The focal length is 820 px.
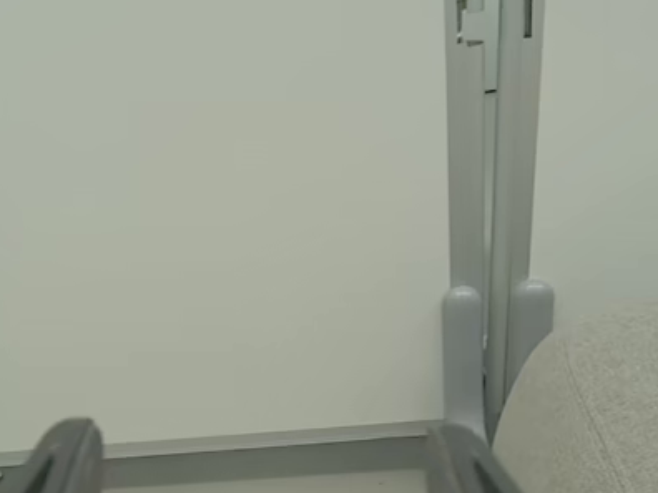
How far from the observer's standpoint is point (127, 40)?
743mm

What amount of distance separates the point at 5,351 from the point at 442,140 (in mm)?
503

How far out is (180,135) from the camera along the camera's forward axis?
0.776m

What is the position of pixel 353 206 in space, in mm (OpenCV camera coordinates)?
(22, -36, 807)

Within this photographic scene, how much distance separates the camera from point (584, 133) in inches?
30.91

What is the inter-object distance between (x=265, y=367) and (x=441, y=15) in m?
0.381

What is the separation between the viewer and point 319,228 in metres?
0.814

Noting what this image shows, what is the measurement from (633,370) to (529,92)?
0.355 metres

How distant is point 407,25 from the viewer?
0.750 meters

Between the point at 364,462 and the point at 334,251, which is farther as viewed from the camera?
the point at 364,462

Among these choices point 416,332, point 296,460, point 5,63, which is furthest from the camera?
point 296,460

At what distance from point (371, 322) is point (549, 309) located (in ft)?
0.571

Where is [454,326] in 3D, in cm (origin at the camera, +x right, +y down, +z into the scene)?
(12.6, 8.3, 84.3)

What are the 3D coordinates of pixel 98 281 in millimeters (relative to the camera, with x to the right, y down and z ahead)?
(-237, 35, 827)

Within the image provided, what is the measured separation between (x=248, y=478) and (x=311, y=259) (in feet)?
0.968

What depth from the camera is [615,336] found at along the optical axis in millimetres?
523

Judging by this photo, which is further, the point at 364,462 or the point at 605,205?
the point at 364,462

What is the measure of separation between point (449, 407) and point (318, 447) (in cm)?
19.1

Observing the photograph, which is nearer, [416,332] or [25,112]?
[25,112]

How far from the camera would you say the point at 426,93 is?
77.2 centimetres

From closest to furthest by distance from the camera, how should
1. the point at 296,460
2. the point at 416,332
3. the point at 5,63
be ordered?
the point at 5,63
the point at 416,332
the point at 296,460

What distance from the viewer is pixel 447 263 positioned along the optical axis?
831mm

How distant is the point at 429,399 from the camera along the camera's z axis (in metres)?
0.888
